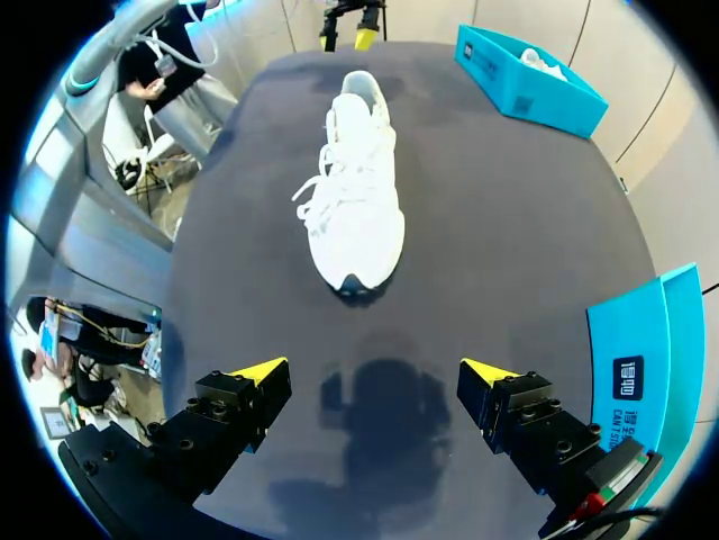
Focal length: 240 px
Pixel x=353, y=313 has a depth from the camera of 254mm.
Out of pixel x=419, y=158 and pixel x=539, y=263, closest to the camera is pixel x=539, y=263.
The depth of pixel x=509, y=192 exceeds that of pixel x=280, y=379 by 190mm.
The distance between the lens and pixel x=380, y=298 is 258mm.
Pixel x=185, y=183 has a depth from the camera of 1412mm.
